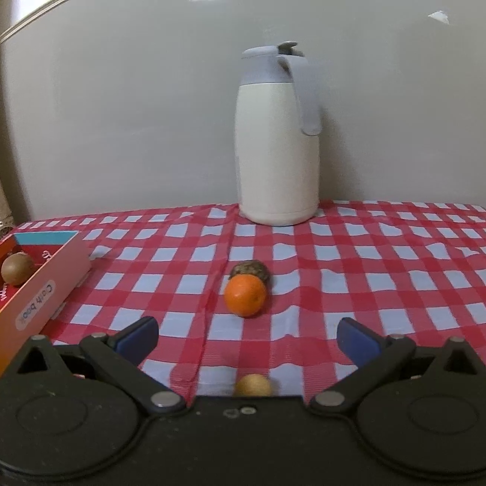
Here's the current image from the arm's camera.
<question>Can you tell whether the orange at (x=244, y=296) is broader than 50 millimetres?
Options: Yes | No</question>
<answer>No</answer>
<question>camera to the jug at (x=277, y=110) distance pls
Options: 157 millimetres | 328 millimetres | 683 millimetres</question>
<answer>328 millimetres</answer>
<question>Now determine: the orange at (x=244, y=296) or the small yellow-brown fruit at (x=252, y=385), which is farther from the camera?
Options: the small yellow-brown fruit | the orange</question>
<answer>the orange</answer>
